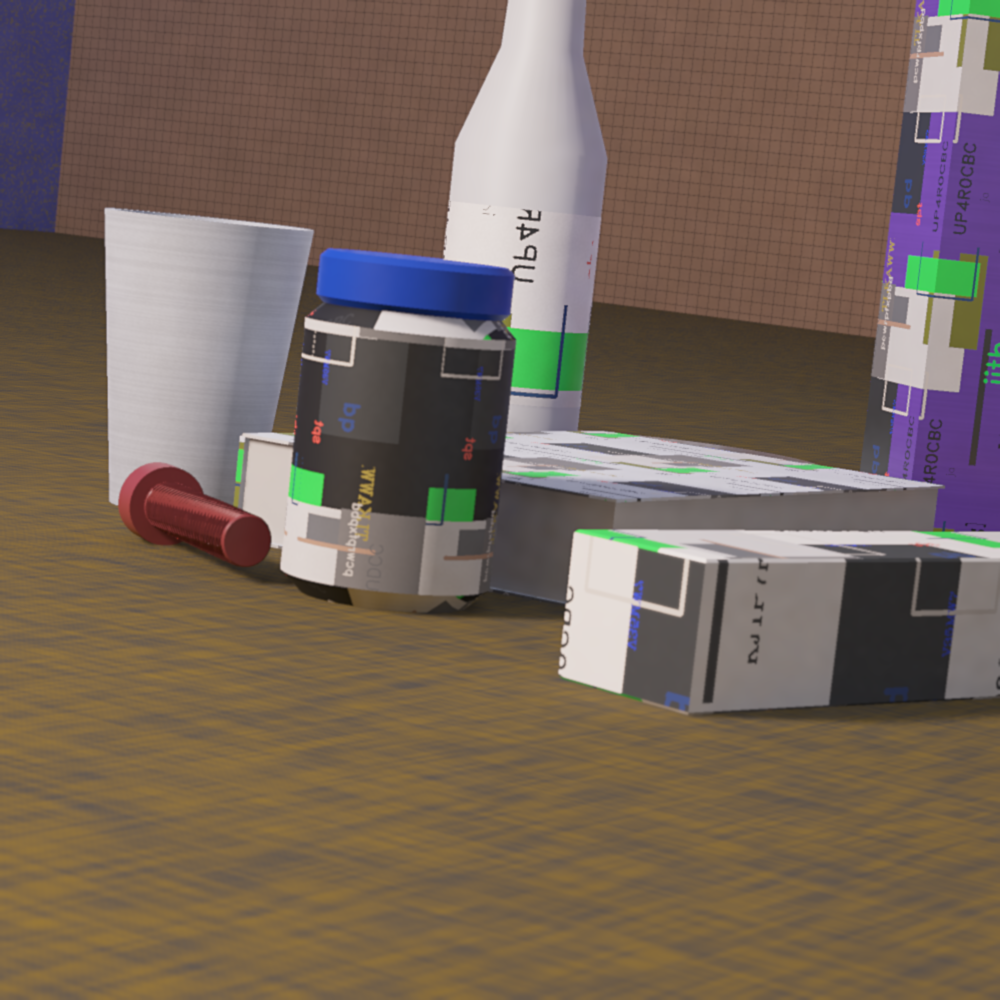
point-to-point distance the cup at x=196, y=339–the bolt at x=190, y=516: 0.12 metres
the surface at x=97, y=298 or the jar at x=400, y=432 farther away: the surface at x=97, y=298
camera depth of the bolt at x=190, y=516: 0.85 metres
measured depth of the cup at x=196, y=339: 0.96 metres
camera-to-surface at x=694, y=701 distance: 0.68 metres
farther one between the surface at x=560, y=622 and the surface at x=594, y=308: the surface at x=594, y=308
the surface at x=526, y=470 distance to camera: 0.90 metres
